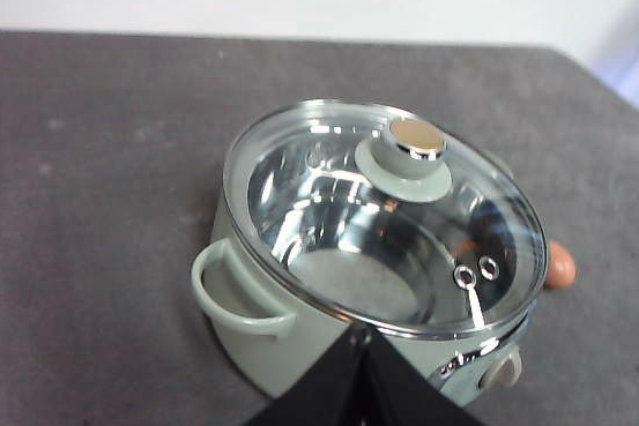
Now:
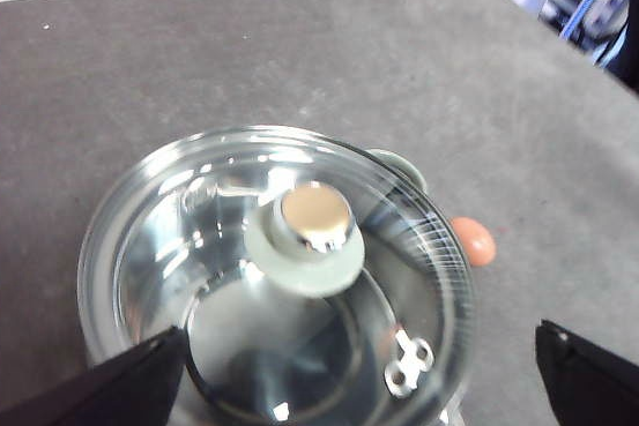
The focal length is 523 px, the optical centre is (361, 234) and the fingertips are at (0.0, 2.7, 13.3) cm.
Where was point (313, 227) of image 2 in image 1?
[413, 145]
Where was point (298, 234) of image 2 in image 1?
[401, 145]
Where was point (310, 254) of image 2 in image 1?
[407, 165]
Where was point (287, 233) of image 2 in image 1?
[392, 143]
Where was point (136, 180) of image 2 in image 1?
[284, 120]
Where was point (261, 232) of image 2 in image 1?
[371, 155]
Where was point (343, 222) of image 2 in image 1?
[436, 148]
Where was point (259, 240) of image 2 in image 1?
[368, 160]
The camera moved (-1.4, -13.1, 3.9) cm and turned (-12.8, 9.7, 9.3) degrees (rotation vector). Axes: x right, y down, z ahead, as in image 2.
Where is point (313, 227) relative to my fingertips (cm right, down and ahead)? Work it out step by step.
Same point in image 1: (413, 145)
Lens distortion: small
Corrected for the turn = (413, 145) rotated by (12.8, -9.7, -9.3) degrees = (299, 18)
Parallax in y = 18 - 227 = -209 px
Pixels from centre = 18 - 234 = -216 px
Depth = (focal length * move down - pixels from centre * move ahead) / parallax = (523 * (-13.1) - (-216) * 3.9) / (-209) = (-6851.3 - (-842.4)) / (-209) = -6008.9 / (-209) = 28.8 cm
Right of the camera = (x - centre x) * depth / focal length = (313 - 361) * 28.8 / 523 = -2.6 cm
Down from the camera = (y - centre y) * depth / focal length = (227 - 234) * 28.8 / 523 = -0.4 cm
From the fingertips = (right, down, depth) - fingertips = (-2.6, -0.4, 28.8) - (0.0, 2.7, 13.3) = (-2.6, -3.1, 15.5) cm
Between the fingers? no
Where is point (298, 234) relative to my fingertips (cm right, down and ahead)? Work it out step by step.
Same point in image 1: (401, 145)
Lens distortion: small
Corrected for the turn = (401, 145) rotated by (12.8, -9.7, -9.3) degrees = (286, 19)
Parallax in y = 19 - 234 = -215 px
Pixels from centre = 19 - 234 = -215 px
Depth = (focal length * move down - pixels from centre * move ahead) / parallax = (523 * (-13.1) - (-215) * 3.9) / (-215) = (-6851.3 - (-838.5)) / (-215) = -6012.8 / (-215) = 28.0 cm
Right of the camera = (x - centre x) * depth / focal length = (298 - 361) * 28.0 / 523 = -3.4 cm
Down from the camera = (y - centre y) * depth / focal length = (234 - 234) * 28.0 / 523 = 0.0 cm
From the fingertips = (right, down, depth) - fingertips = (-3.4, 0.0, 28.0) - (0.0, 2.7, 13.3) = (-3.4, -2.7, 14.7) cm
Between the fingers? no
